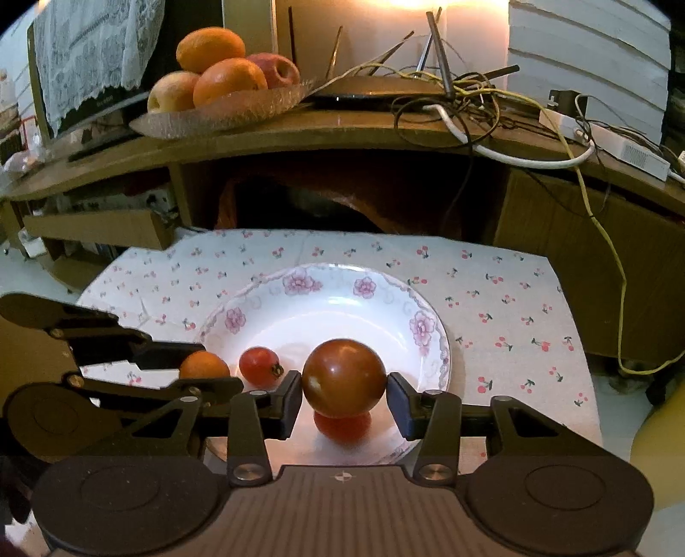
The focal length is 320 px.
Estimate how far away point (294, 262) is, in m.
0.334
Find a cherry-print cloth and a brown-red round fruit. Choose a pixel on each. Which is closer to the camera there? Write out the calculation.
Cherry-print cloth: pixel (505, 300), depth ≈ 26.9 cm
Brown-red round fruit: pixel (344, 377), depth ≈ 12.6 cm
Comparison: 12.6 < 26.9
Closer to the camera: brown-red round fruit
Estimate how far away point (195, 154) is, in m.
0.305
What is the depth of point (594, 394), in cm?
18.7
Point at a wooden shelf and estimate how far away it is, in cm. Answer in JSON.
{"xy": [342, 128], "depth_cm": 27.6}
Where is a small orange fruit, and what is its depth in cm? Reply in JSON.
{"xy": [203, 365], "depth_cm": 17.6}
